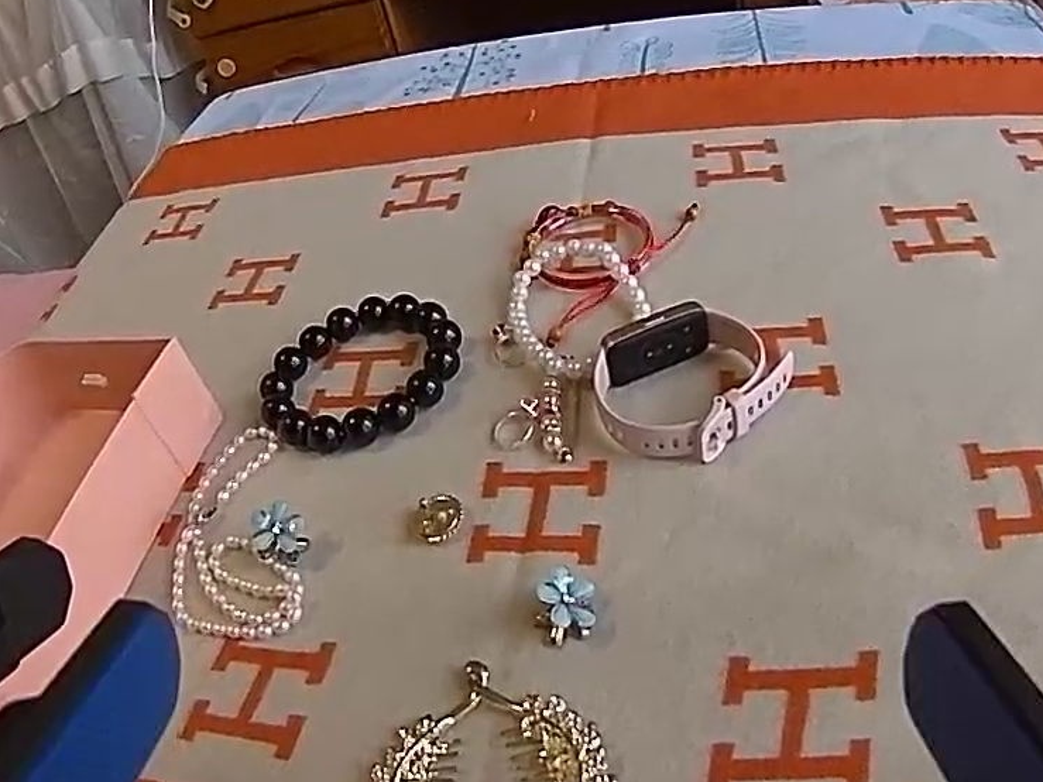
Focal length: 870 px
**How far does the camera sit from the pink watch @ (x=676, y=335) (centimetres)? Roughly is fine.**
33 centimetres from the camera.

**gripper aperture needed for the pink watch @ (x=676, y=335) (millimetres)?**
64 millimetres wide.

